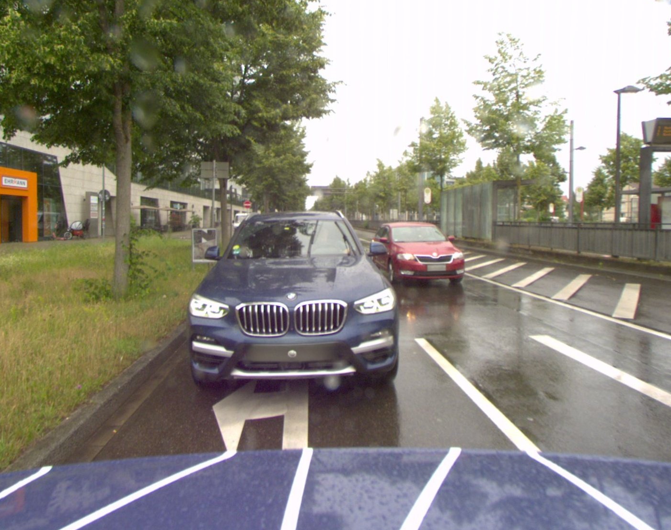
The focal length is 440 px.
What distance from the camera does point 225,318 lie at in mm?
3386

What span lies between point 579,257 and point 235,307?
12.7 m

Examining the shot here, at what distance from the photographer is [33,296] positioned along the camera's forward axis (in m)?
7.50

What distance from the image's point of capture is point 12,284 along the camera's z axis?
8.58 meters

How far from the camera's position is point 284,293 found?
3826 mm

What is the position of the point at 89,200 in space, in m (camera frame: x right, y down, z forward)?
(-17.85, -4.66, 30.01)

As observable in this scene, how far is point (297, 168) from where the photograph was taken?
1423 inches

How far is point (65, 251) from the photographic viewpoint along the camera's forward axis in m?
15.8

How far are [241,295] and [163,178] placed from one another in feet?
52.1

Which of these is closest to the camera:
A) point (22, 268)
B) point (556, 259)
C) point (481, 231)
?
point (22, 268)

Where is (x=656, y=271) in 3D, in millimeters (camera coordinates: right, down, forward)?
(7264, 108, 10524)

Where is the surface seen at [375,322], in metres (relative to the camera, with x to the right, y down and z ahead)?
(0.31, 0.46, 3.64)

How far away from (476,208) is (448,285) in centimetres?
1162

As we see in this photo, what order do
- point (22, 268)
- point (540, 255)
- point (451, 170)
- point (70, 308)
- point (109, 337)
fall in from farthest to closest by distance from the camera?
point (451, 170) → point (540, 255) → point (22, 268) → point (70, 308) → point (109, 337)

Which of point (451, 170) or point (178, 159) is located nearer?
point (178, 159)

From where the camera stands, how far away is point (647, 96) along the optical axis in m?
9.77

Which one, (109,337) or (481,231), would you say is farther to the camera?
(481,231)

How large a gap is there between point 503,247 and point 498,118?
16.9 feet

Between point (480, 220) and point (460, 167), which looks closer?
point (480, 220)

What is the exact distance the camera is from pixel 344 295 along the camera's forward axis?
3754 mm

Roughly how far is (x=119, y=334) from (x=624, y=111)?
12.8 m

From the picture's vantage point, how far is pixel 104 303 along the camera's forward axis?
6.97 metres

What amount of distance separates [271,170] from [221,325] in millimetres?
31040
